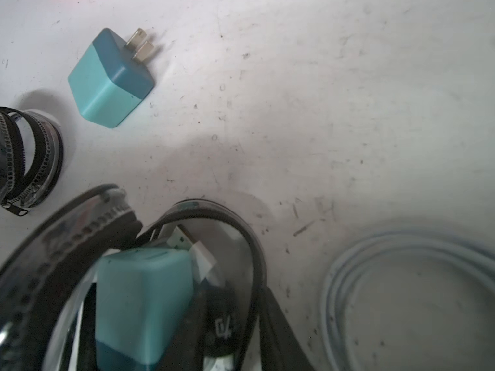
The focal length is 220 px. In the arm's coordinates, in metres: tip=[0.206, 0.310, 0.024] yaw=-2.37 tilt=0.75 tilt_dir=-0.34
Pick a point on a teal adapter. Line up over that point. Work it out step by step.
Teal adapter: at (141, 302)
Going straight down, the gripper lands at: (245, 288)
Error right in the picture: about -0.025 m
Error up in the picture: about 0.003 m
Picture right, in the arm's axes = (cos(yaw), sin(yaw)) = (cos(-2.37), sin(-2.37)) = (-0.717, -0.697)
Picture up, in the arm's axes = (-sin(yaw), cos(yaw)) = (0.697, -0.717)
Move = error right * picture right + error up * picture up = -0.025 * (-0.717, -0.697) + 0.003 * (0.697, -0.717) = (0.020, 0.015) m
Goal = tip + move = (0.206, 0.310) + (0.020, 0.015) = (0.226, 0.325) m
Length of the move = sqrt(0.020^2 + 0.015^2) = 0.025 m
Already lined up (within 0.02 m)? 0.025 >= 0.02, so no
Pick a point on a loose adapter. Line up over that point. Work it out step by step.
Loose adapter: at (112, 79)
Going straight down, the gripper lands at: (245, 288)
Error right in the picture: about -0.073 m
Error up in the picture: about 0.107 m
Picture right, in the arm's axes = (cos(yaw), sin(yaw)) = (cos(-2.37), sin(-2.37)) = (-0.717, -0.697)
Picture up, in the arm's axes = (-sin(yaw), cos(yaw)) = (0.697, -0.717)
Move = error right * picture right + error up * picture up = -0.073 * (-0.717, -0.697) + 0.107 * (0.697, -0.717) = (0.127, -0.026) m
Goal = tip + move = (0.206, 0.310) + (0.127, -0.026) = (0.333, 0.284) m
Length of the move = sqrt(0.127^2 + (-0.026)^2) = 0.130 m
Already lined up (within 0.02 m)? 0.130 >= 0.02, so no
